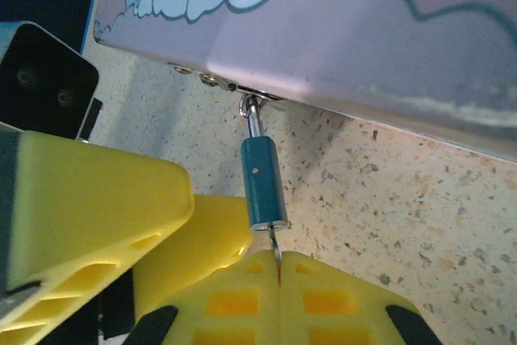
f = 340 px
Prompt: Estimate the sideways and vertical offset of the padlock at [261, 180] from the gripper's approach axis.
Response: Left 0.5 cm; up 2.2 cm

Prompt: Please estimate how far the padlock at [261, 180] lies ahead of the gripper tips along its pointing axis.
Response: Approximately 1.1 cm

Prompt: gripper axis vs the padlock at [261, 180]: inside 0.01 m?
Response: No

